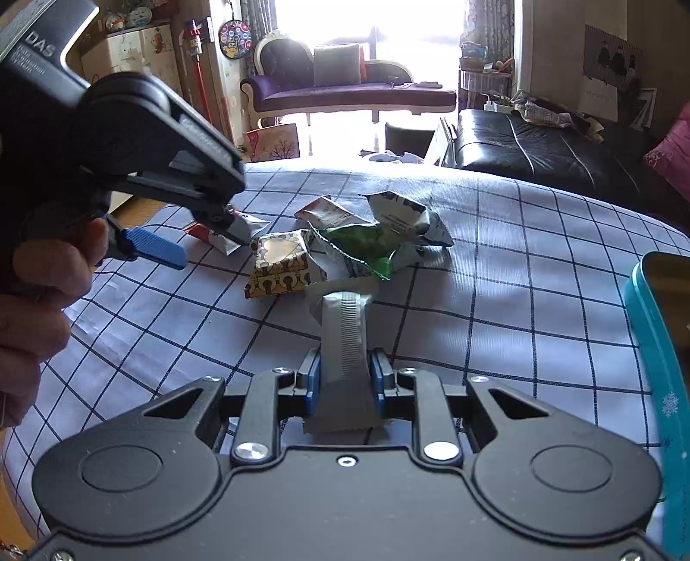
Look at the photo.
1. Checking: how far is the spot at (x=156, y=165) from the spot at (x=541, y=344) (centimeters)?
21.1
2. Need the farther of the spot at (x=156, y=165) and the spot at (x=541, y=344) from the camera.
spot at (x=541, y=344)
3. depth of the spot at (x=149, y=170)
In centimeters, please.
10.2
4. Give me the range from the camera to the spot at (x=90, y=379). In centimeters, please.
16.0
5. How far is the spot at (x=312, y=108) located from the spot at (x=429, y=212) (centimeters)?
226.9
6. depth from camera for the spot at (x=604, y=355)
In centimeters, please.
14.8
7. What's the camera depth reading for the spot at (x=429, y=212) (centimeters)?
19.5
